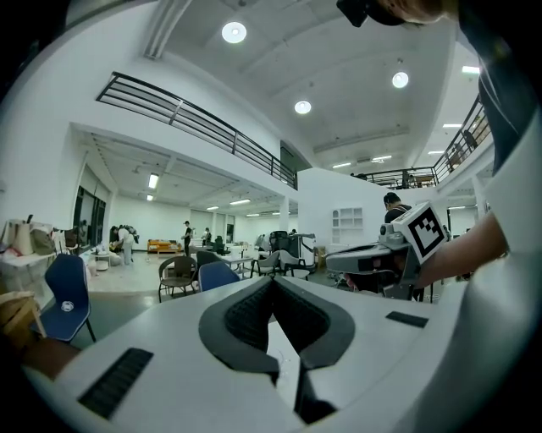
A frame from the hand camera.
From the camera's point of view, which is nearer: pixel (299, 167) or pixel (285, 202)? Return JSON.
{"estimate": "pixel (285, 202)"}
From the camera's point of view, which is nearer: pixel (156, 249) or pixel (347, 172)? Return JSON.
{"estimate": "pixel (156, 249)"}
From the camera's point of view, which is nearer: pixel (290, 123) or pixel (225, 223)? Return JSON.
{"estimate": "pixel (290, 123)"}
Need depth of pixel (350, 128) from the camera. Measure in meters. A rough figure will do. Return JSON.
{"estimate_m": 5.5}
